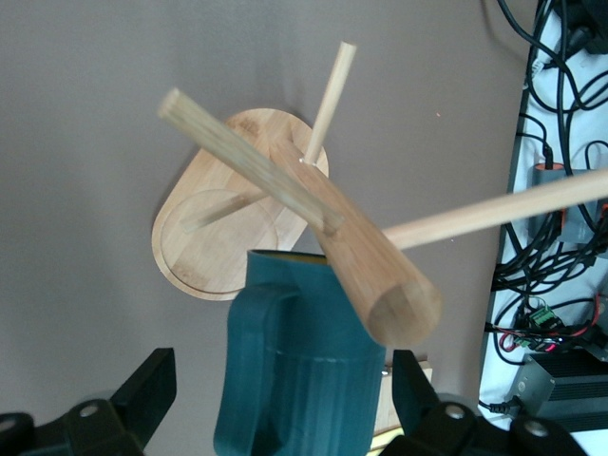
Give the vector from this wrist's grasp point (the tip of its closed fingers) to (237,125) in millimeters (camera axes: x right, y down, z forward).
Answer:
(-55, -162, 181)

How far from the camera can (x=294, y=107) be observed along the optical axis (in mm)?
357

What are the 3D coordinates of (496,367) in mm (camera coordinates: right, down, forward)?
(298, 212, 575)

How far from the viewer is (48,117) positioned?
1.047ft

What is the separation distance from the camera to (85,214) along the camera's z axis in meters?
0.36

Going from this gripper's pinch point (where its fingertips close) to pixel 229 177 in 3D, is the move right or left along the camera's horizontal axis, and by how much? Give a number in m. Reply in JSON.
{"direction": "left", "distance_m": 0.066}

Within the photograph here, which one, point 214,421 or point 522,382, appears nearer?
point 214,421

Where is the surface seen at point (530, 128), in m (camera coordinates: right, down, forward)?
(0.260, -0.121, 0.425)

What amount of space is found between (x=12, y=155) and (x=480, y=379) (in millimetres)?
657

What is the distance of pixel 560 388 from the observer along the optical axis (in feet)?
1.76

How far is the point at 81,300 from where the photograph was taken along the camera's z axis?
1.277 feet

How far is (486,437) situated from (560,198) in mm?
82

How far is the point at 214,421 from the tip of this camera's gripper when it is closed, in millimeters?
396

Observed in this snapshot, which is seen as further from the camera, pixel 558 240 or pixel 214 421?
pixel 214 421

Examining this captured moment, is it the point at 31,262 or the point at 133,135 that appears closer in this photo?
the point at 133,135

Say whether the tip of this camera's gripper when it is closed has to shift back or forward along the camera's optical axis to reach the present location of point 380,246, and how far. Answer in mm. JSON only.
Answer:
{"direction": "back", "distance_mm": 40}

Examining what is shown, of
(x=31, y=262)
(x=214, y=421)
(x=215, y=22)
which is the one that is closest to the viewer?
(x=215, y=22)

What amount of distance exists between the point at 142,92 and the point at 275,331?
27.3 cm

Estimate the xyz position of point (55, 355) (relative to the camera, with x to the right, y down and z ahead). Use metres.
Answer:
(-0.281, 0.138, 0.408)

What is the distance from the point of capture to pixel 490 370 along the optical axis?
1.881ft

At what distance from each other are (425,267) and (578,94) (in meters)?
0.25

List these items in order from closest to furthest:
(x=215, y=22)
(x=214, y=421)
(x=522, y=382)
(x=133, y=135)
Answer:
(x=215, y=22) → (x=133, y=135) → (x=214, y=421) → (x=522, y=382)

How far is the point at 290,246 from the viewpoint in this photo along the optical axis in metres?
0.40

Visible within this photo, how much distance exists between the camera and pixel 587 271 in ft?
1.74

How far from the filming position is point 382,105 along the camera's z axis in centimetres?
37.4

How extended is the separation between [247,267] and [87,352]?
34.2 centimetres

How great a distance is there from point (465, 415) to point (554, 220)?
0.41 meters
